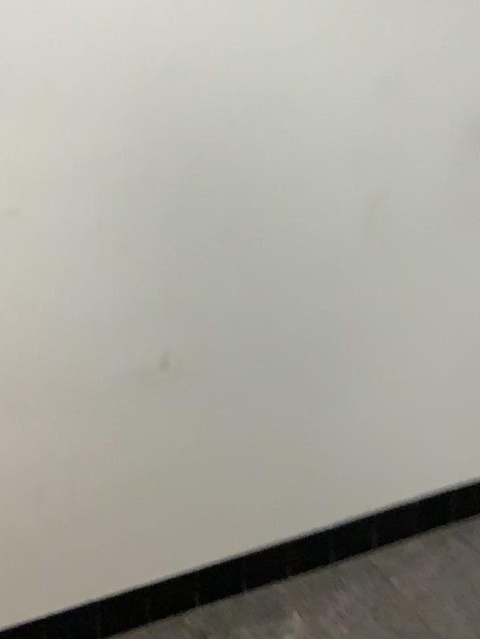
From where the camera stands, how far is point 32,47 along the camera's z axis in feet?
5.24

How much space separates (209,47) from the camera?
5.61ft

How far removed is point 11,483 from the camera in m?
1.90

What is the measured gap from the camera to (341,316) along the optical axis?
80.3 inches

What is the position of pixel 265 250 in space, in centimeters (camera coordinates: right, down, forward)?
(4, -12, 191)

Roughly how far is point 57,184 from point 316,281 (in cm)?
53

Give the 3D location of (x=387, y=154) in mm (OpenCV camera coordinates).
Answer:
(266, -298, 1932)

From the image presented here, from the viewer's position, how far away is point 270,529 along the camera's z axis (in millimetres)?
2183

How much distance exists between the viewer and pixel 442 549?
229 cm

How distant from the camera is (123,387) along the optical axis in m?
1.91

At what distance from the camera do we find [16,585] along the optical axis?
1983mm

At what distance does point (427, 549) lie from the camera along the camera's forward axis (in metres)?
2.29

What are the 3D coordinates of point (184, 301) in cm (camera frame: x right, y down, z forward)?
(-10, -3, 188)
